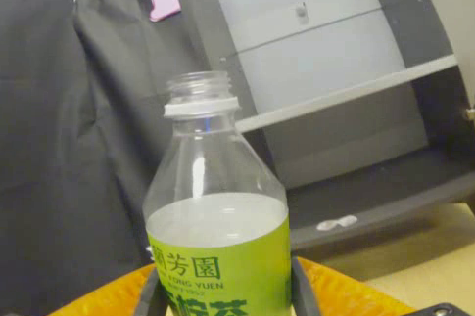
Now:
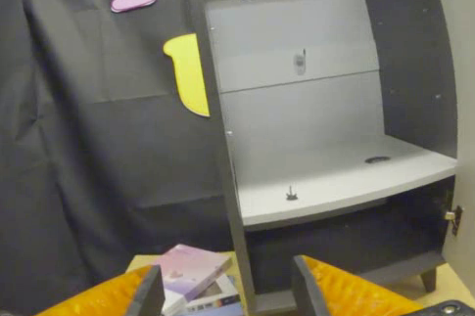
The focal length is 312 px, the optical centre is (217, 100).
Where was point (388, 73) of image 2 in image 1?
[387, 8]
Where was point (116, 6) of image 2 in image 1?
[154, 16]
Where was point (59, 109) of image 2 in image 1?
[115, 108]
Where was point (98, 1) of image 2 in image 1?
[138, 15]
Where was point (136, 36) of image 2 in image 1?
[176, 39]
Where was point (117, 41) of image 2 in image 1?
[158, 45]
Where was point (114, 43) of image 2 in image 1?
[156, 47]
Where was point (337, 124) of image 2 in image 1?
[352, 65]
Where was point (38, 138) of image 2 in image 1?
[97, 136]
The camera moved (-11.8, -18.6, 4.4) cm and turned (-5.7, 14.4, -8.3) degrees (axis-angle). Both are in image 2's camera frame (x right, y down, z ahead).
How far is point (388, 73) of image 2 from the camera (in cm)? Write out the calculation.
Match in image 1: (387, 8)
Lens distortion: too large to triangulate
Depth ≈ 61.5 cm
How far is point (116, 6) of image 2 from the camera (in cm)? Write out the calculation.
Match in image 1: (154, 16)
Lens distortion: too large to triangulate
Depth ≈ 106.1 cm
